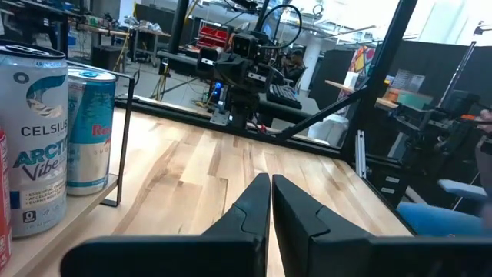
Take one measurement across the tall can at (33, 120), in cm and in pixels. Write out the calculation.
Actual span ≈ 15.5 cm
Edge pixels: (33, 45), (33, 233)
Apparent span = 233 − 45 = 188 px
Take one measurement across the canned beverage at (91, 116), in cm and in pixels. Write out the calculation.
Actual span ≈ 13.5 cm
Edge pixels: (90, 193), (92, 70)
Apparent span = √((92 − 90)² + (193 − 70)²) = 123 px
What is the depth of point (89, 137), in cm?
25.8
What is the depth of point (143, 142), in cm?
52.8
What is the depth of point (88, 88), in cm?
24.1
